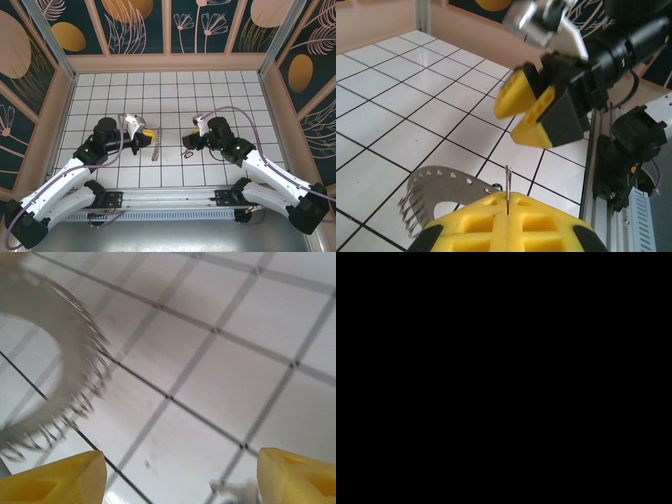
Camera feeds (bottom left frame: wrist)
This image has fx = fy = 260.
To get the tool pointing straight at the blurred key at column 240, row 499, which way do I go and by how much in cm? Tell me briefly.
5.7 cm right and 13.8 cm down, then it's aligned.

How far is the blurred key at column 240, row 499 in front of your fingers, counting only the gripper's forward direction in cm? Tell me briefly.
8.8 cm ahead.

